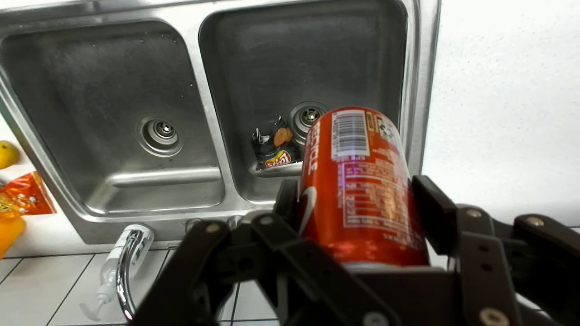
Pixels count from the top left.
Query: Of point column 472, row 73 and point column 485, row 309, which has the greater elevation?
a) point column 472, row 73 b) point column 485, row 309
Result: b
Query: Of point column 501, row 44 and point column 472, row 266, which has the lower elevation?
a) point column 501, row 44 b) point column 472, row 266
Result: a
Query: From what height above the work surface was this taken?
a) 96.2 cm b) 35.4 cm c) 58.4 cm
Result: c
